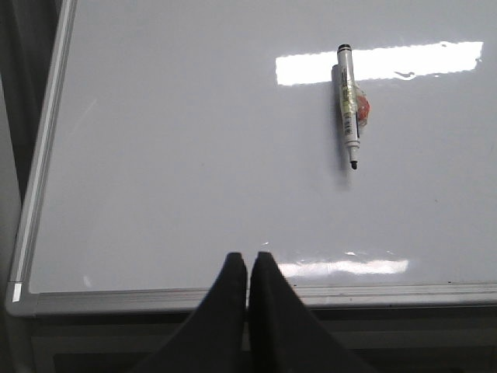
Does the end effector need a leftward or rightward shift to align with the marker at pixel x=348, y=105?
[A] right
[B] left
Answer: [A] right
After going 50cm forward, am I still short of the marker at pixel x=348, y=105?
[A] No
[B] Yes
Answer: [A] No
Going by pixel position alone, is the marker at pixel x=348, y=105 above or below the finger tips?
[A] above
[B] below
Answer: [A] above
